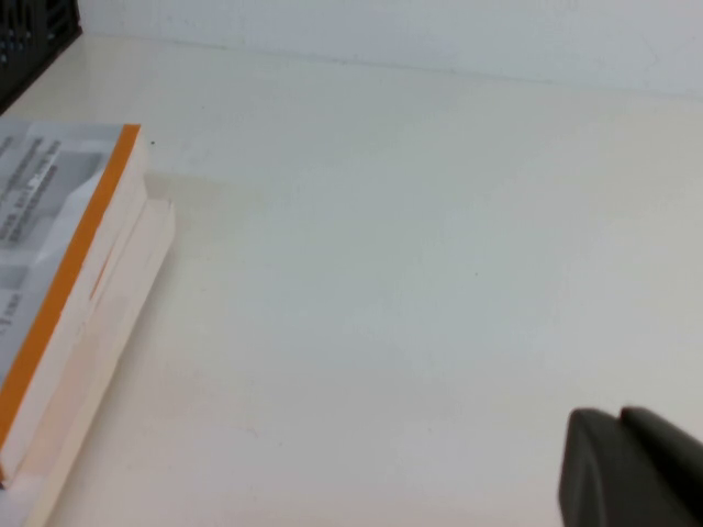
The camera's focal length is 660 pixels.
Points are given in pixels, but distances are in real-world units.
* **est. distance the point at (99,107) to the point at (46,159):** 0.175 metres
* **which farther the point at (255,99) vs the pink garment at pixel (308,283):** no pink garment visible
